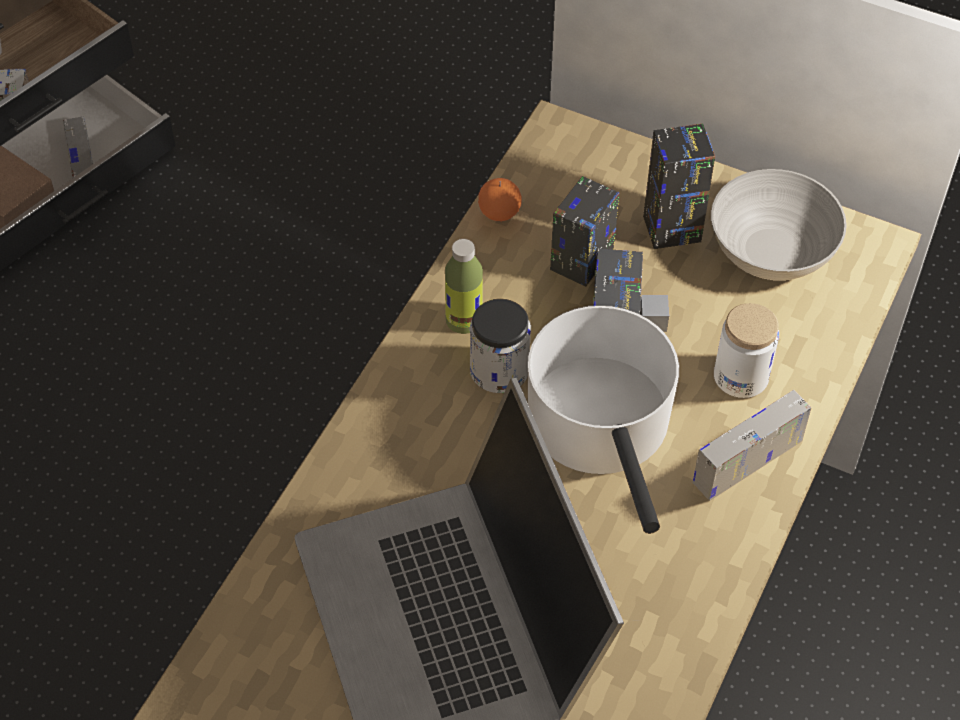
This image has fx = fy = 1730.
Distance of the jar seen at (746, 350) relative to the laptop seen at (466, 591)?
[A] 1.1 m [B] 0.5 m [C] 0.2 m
B

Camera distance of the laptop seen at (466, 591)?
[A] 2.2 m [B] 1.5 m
A

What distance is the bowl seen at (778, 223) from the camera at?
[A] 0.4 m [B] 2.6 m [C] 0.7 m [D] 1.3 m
B

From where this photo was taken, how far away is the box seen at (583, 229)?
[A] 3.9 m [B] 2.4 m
B

